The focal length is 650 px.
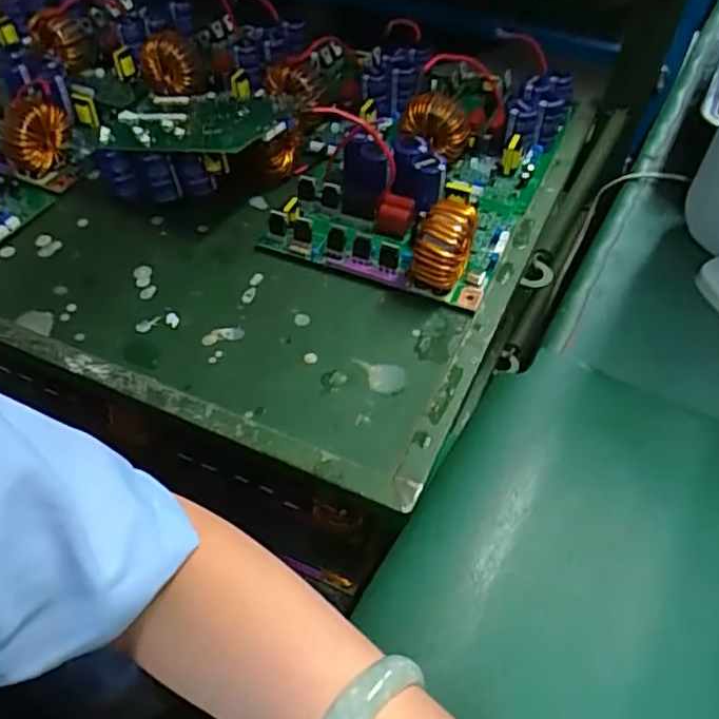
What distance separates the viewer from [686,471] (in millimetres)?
412

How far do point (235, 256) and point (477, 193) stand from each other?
227 mm

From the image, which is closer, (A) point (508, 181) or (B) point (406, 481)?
(B) point (406, 481)

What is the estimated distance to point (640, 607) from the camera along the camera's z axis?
0.36 m

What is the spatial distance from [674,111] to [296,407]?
1.780ft

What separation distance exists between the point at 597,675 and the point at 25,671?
0.920 ft

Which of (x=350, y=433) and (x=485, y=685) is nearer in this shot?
(x=485, y=685)

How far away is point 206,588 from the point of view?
0.29 metres

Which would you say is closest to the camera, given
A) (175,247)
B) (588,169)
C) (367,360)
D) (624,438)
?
(624,438)

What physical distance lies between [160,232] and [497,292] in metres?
0.30

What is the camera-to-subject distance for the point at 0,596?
233 mm

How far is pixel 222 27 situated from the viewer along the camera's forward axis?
0.76 meters

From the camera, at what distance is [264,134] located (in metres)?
0.53

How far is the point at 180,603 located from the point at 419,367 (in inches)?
9.71

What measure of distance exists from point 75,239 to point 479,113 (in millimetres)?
397

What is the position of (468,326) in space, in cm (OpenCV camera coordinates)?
(8.4, -2.6, 49.9)

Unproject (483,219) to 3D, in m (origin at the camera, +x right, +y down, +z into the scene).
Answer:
(0.110, -0.124, 0.576)

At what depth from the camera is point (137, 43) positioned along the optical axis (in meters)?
0.69

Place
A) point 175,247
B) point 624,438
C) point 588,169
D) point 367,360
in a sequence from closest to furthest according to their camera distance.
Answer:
1. point 624,438
2. point 367,360
3. point 175,247
4. point 588,169

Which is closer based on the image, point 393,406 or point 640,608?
point 640,608

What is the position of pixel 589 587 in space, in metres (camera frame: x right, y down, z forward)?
(0.133, 0.132, 0.372)

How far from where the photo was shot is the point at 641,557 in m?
0.38

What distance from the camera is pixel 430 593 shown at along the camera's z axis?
14.34 inches
